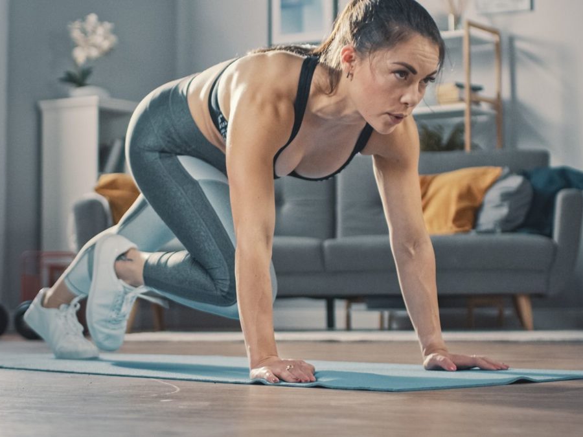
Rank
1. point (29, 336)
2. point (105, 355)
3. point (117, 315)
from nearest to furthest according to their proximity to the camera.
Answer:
point (117, 315) → point (105, 355) → point (29, 336)

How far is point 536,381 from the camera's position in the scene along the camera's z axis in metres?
1.51

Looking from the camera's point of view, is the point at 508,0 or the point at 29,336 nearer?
the point at 29,336

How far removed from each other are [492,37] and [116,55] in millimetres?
2278

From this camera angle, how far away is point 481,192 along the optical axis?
4173mm

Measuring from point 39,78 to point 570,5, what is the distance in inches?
117

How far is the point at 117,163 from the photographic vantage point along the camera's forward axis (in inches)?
208

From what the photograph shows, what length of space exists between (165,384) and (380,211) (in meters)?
2.99

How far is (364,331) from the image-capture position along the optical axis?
4.07 meters

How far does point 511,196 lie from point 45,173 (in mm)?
2589

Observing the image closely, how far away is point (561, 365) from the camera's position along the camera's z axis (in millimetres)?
1976

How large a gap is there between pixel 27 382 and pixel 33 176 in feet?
12.3

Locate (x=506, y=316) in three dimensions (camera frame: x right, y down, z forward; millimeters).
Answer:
(1098, 500, 4776)

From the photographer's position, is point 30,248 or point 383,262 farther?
point 30,248

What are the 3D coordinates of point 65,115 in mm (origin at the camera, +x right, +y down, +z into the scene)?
(-1245, -566, 5164)

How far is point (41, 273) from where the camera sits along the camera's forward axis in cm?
486

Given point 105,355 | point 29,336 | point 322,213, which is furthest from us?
point 322,213

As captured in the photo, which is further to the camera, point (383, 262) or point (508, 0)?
point (508, 0)

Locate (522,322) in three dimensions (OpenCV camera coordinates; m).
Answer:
(0.97, 0.44, 3.91)

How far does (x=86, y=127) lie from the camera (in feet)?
16.7

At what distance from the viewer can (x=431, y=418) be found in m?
1.04

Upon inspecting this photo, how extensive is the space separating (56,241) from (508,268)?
2470 mm

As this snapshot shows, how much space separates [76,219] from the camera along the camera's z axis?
4188 millimetres
